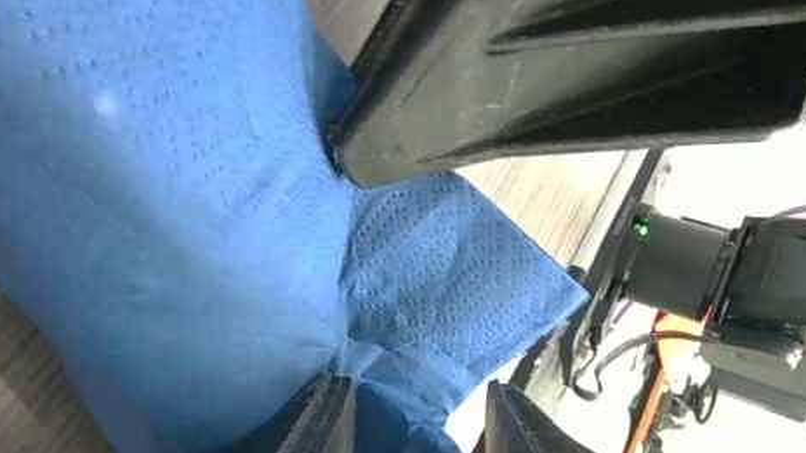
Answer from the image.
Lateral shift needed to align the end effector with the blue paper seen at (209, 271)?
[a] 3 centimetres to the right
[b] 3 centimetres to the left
b
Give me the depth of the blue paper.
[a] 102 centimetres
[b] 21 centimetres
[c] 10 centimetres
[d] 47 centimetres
c
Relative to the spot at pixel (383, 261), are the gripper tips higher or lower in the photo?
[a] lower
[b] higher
a
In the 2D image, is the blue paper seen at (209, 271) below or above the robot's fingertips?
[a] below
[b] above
b
